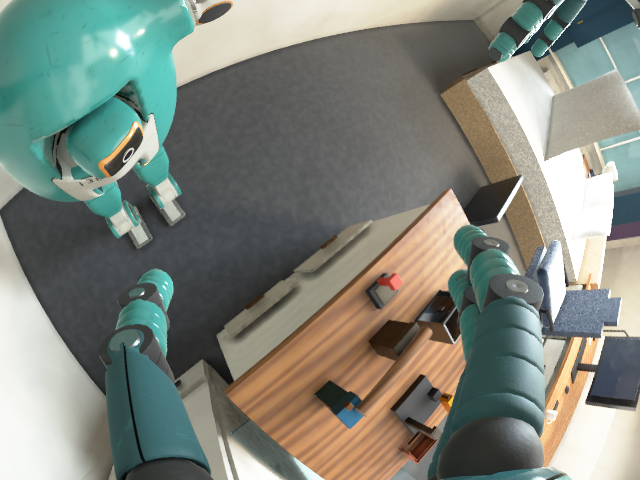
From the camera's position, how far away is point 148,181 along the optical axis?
79.1 cm

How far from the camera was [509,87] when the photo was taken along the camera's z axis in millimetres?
1916

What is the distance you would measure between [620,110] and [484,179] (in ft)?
5.179

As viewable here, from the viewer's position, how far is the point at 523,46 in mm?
2781

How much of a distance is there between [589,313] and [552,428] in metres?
0.989

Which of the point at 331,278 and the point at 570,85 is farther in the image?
the point at 570,85

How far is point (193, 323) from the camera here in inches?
52.05

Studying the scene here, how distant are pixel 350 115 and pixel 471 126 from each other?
1216 mm

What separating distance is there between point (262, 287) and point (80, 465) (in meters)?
1.212

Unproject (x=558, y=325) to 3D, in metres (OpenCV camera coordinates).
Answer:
(1.883, 0.675, 1.692)

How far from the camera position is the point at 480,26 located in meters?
3.182

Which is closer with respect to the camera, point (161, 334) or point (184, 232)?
point (161, 334)

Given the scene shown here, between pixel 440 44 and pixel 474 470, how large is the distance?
3.614m

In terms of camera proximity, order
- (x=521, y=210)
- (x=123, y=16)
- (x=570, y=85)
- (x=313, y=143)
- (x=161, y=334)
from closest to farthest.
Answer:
1. (x=161, y=334)
2. (x=123, y=16)
3. (x=313, y=143)
4. (x=521, y=210)
5. (x=570, y=85)

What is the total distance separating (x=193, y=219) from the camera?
1.385 meters

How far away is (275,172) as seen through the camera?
5.244 feet

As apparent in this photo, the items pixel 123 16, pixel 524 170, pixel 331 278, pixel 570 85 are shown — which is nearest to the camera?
pixel 123 16

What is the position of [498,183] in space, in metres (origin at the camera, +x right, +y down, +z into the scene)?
(1.551, -0.491, 2.177)

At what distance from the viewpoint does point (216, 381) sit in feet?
3.642

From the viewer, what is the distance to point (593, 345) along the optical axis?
2.010 metres

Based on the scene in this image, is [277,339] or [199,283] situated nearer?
[277,339]

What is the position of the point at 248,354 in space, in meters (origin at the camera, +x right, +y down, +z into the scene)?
(-0.230, 0.368, 0.870)

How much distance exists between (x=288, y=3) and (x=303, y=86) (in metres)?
0.589
